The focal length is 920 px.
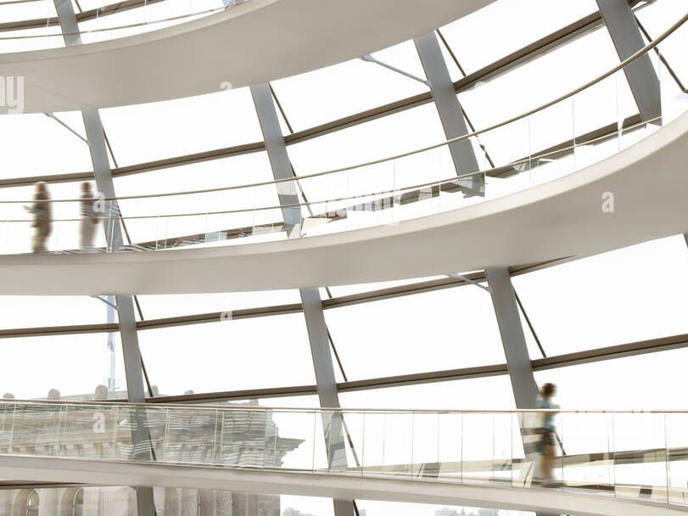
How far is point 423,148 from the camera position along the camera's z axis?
15.8m

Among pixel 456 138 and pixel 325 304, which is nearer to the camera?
pixel 456 138

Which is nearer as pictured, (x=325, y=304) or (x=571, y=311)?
(x=571, y=311)

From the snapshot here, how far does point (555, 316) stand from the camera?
1718cm

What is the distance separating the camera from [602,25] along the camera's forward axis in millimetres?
15435

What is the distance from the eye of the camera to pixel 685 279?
1520 cm

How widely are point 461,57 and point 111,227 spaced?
7.63 meters

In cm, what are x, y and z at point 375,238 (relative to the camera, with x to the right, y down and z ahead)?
(53, -33, 1544)

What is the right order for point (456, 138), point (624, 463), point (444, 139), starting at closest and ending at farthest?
point (624, 463), point (456, 138), point (444, 139)

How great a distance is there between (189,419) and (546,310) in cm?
704

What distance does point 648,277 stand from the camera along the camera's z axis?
15.7 metres

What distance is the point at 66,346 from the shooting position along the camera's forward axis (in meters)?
21.7

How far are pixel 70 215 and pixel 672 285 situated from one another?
11.5 meters

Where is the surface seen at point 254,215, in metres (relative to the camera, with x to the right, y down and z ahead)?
(-1.74, -0.81, 17.87)

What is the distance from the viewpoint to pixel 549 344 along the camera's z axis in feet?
56.6

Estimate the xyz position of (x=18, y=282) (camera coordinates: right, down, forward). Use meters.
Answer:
(-6.78, 0.50, 19.33)

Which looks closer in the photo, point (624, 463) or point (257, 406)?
point (624, 463)

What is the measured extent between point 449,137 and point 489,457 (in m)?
6.10

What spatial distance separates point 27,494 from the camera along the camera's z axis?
21792mm

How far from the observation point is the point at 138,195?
19.2 m

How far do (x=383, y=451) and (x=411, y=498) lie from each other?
1.02m

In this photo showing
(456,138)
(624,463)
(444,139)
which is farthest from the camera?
(444,139)

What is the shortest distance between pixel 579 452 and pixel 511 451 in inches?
49.8
